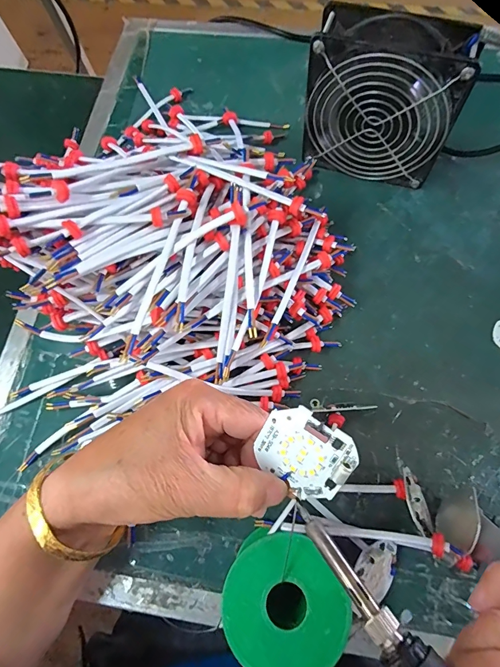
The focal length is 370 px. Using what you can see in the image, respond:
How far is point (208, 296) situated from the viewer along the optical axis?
27.7 centimetres

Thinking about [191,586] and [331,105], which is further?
[331,105]

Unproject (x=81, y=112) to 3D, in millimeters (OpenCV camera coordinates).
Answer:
(-186, -244, 424)

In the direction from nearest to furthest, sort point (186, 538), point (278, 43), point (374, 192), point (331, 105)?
point (186, 538)
point (331, 105)
point (374, 192)
point (278, 43)

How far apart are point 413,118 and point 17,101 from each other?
0.44 metres

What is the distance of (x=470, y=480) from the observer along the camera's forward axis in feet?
0.88

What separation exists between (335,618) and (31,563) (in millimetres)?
162

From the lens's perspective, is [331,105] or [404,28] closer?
[404,28]

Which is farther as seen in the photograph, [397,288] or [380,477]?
[397,288]

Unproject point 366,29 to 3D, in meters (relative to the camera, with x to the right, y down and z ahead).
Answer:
(0.086, -0.222, 0.275)

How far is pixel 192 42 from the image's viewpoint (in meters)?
0.45

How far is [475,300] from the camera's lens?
1.030 ft

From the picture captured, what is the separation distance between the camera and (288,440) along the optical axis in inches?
7.30

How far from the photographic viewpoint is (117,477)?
0.563 feet

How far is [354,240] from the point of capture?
34.4 cm

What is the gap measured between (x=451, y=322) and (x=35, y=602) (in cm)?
34.6

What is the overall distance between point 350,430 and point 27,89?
0.52m

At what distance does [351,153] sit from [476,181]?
0.13 meters

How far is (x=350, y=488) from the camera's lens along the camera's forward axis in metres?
0.27

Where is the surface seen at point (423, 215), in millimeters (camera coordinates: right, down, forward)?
(164, -111, 349)

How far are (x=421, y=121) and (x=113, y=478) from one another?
33.2 cm

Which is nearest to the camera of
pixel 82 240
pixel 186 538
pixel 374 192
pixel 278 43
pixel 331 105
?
pixel 82 240

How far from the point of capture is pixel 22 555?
19.2cm
